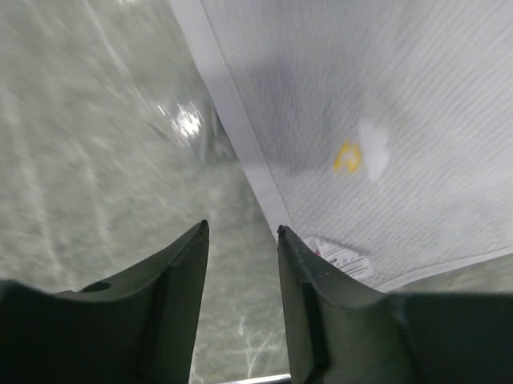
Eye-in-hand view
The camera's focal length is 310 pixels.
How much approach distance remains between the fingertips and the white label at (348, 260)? approx. 2.5cm
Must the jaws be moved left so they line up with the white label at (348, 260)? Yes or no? no
